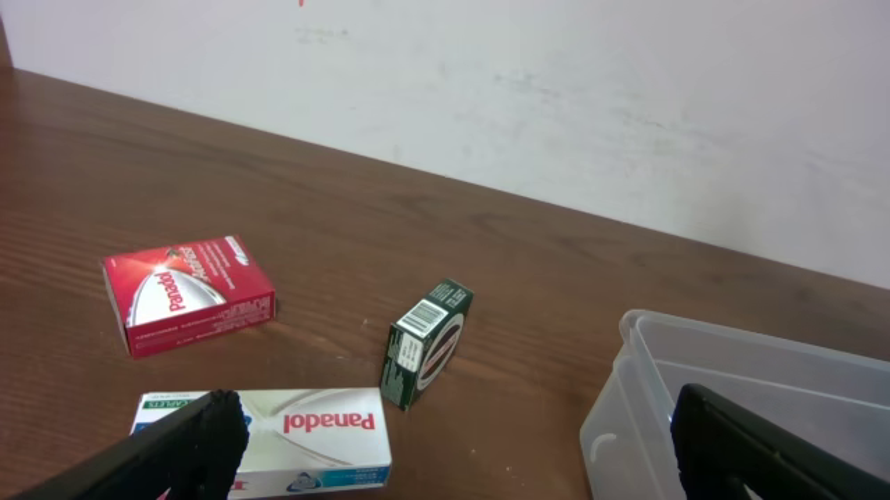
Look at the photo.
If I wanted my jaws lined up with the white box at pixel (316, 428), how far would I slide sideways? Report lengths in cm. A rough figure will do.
Left 7 centimetres
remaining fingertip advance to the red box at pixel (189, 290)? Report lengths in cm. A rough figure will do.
18 centimetres
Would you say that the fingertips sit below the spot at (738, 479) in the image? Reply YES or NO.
NO
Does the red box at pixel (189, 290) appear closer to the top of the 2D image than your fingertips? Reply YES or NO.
YES
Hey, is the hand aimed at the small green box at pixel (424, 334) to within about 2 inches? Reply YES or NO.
NO
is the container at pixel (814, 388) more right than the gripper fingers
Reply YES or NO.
YES
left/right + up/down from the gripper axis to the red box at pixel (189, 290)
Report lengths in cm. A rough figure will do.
Left 17 centimetres, down 8 centimetres
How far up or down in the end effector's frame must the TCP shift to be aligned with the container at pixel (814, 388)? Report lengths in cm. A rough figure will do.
Down 13 centimetres
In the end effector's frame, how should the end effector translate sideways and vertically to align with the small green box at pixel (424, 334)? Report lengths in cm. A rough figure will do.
Left 1 centimetre and down 8 centimetres
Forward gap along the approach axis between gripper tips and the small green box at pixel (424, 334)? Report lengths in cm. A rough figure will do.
14 centimetres
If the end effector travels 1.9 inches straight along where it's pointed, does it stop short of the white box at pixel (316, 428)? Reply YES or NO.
YES
